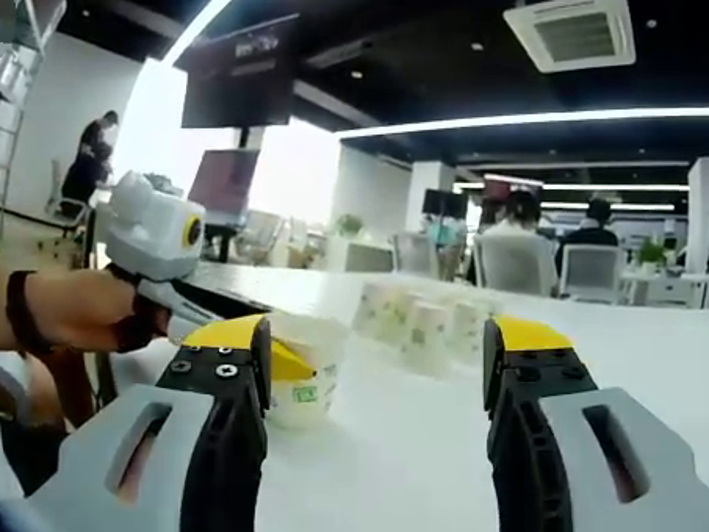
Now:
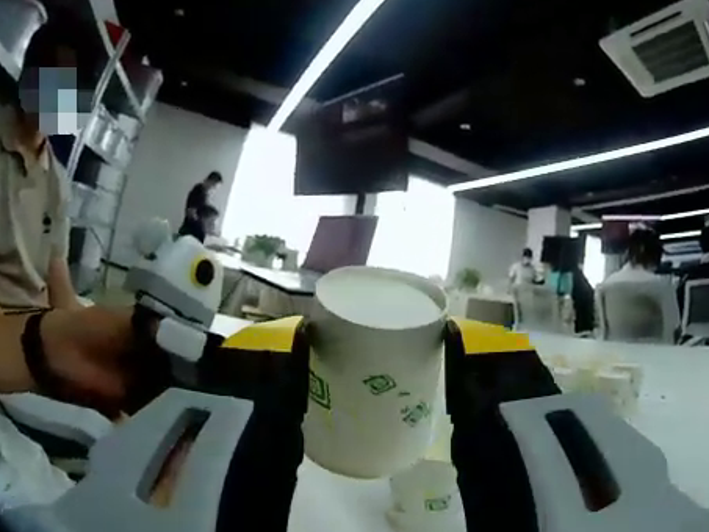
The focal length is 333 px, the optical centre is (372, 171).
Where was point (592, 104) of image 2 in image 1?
[488, 70]
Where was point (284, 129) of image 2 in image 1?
[177, 63]
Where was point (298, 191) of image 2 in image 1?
[185, 124]
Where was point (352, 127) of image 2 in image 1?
[244, 64]
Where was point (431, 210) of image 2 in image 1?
[314, 151]
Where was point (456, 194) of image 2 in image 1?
[342, 141]
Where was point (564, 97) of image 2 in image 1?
[460, 60]
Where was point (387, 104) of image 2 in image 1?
[278, 43]
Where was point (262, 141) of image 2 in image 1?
[154, 75]
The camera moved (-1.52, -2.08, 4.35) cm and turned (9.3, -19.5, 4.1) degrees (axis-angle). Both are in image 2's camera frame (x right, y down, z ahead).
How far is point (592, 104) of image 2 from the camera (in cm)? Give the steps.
In image 1: (488, 70)
Lens distortion: too large to triangulate
Depth by eye ≈ 309.7 cm
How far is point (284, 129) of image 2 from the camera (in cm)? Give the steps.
In image 1: (177, 63)
Lens distortion: too large to triangulate
Depth by eye ≈ 509.2 cm
